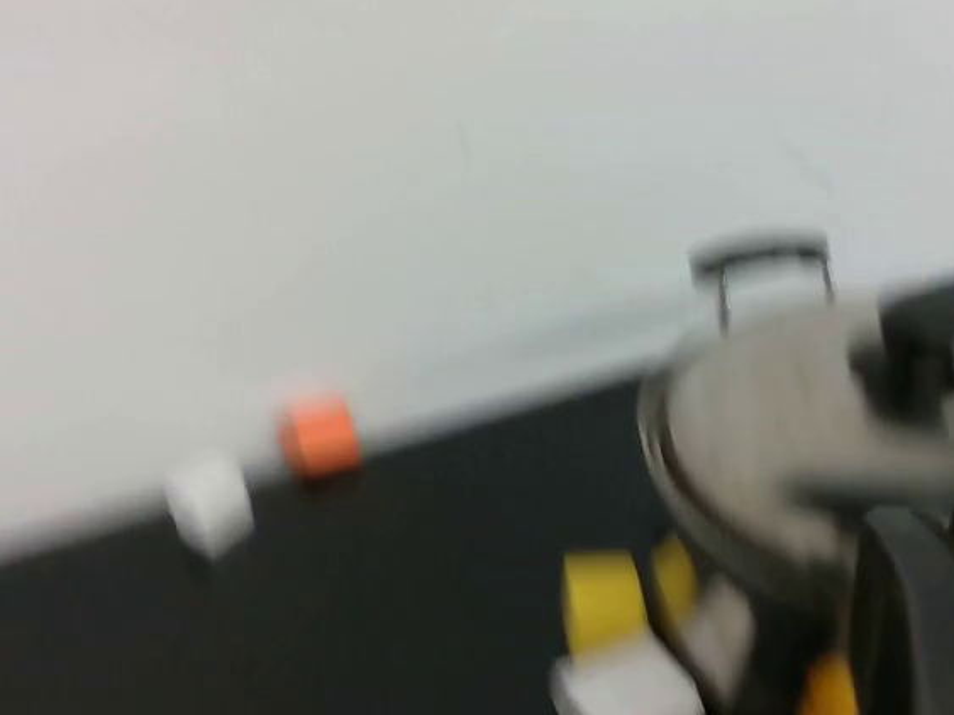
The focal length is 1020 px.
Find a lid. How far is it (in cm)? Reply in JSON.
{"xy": [834, 409], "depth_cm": 44.3}
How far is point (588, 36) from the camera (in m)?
0.623
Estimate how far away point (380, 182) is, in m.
0.607
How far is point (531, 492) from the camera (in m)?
0.641
